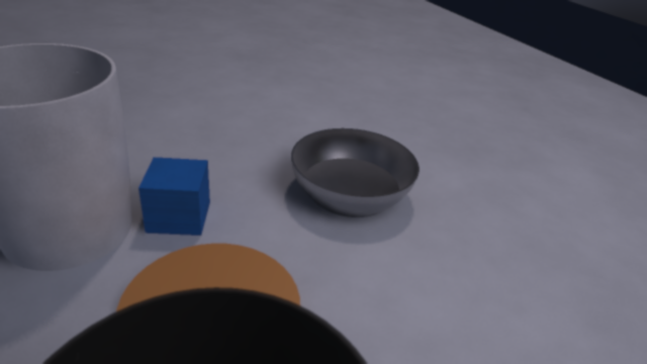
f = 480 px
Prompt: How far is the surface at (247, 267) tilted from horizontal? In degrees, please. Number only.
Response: 0

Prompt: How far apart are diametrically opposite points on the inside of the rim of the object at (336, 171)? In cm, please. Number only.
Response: 7.9

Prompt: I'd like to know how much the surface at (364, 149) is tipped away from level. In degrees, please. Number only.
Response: 63

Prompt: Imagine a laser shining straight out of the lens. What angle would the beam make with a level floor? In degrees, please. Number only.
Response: 34

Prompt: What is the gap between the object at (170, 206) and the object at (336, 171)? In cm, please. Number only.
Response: 5.1

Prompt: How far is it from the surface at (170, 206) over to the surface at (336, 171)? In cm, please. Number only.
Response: 11.7

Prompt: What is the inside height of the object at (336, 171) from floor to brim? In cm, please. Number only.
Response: 1.9

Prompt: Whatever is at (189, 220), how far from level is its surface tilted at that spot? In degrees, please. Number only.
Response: 90

